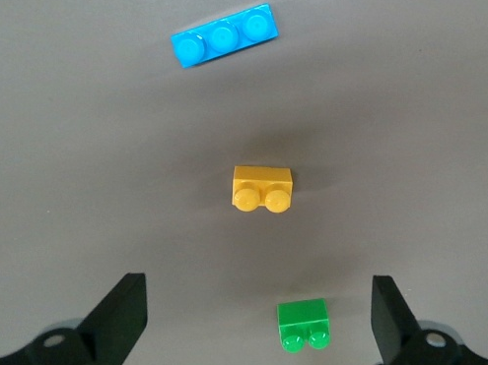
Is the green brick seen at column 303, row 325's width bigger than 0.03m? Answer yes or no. yes
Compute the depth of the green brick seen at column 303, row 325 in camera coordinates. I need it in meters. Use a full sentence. Seen from the camera, the green brick seen at column 303, row 325 lies at a depth of 0.464m.
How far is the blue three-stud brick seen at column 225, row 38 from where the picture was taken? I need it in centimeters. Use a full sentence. From the viewpoint of this photo, the blue three-stud brick seen at column 225, row 38 is 33.4cm away.
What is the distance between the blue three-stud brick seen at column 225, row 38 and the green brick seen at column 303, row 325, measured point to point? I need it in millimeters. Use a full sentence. The real-world distance between the blue three-stud brick seen at column 225, row 38 and the green brick seen at column 303, row 325 is approximately 349mm.
